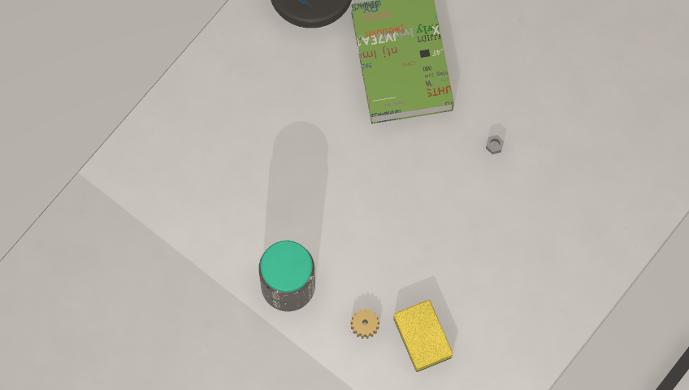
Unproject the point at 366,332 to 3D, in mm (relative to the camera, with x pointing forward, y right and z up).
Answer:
(3290, 35, -214)

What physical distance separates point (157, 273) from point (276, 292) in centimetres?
23.0

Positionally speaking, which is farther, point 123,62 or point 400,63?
point 123,62

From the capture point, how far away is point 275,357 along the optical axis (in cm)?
329.8

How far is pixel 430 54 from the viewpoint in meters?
3.401

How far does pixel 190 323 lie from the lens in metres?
3.312

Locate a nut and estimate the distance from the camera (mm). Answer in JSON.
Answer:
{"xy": [497, 140], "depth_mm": 3388}

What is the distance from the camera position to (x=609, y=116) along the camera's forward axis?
3.411m

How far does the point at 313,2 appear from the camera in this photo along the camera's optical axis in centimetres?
332.0

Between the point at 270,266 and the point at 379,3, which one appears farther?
the point at 379,3

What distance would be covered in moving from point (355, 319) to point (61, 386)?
46.7 cm

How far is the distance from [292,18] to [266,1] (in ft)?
0.218

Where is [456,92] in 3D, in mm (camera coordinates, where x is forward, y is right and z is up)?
(3421, 180, 166)

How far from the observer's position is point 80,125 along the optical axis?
13.403 ft

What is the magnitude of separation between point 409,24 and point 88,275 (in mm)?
651

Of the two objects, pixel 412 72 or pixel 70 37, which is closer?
pixel 412 72

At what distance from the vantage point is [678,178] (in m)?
3.382

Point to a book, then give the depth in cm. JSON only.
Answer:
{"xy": [401, 58], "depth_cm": 339.9}

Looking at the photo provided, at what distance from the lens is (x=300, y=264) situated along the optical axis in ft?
10.510
